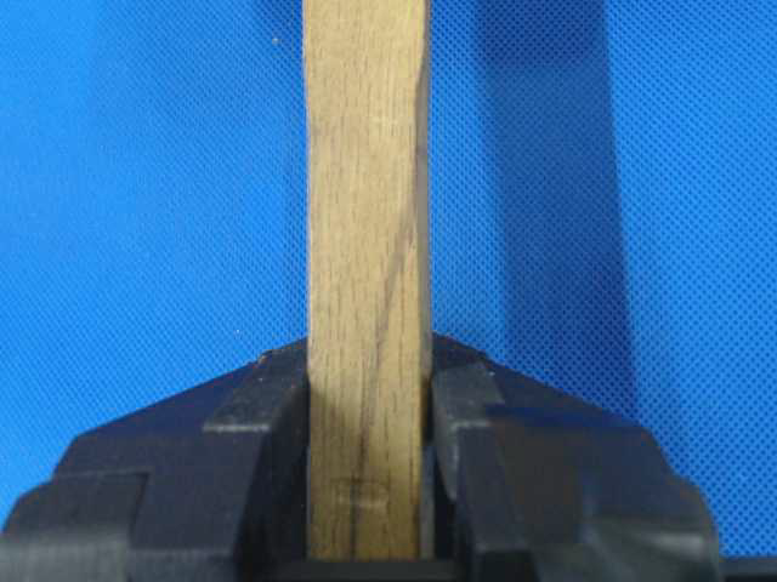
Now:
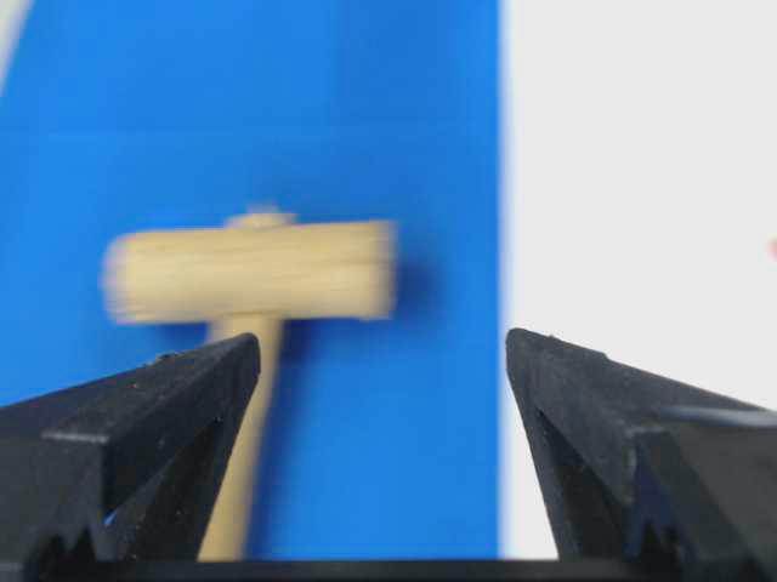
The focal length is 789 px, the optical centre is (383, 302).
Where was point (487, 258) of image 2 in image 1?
out of view
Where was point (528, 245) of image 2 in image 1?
out of view
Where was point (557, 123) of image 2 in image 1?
out of view
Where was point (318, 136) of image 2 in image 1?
out of view
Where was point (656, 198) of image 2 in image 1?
out of view
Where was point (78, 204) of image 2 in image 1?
out of view
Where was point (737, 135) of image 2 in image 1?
out of view
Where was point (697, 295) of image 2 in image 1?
out of view
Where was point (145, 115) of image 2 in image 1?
out of view
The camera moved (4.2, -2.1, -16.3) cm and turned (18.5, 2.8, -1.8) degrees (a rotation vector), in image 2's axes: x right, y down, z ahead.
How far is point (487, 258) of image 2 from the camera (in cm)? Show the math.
Match in image 1: out of view, so can't triangulate
Depth: about 35.1 cm
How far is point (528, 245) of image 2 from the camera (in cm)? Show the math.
Match in image 1: out of view, so can't triangulate
Depth: about 35.2 cm
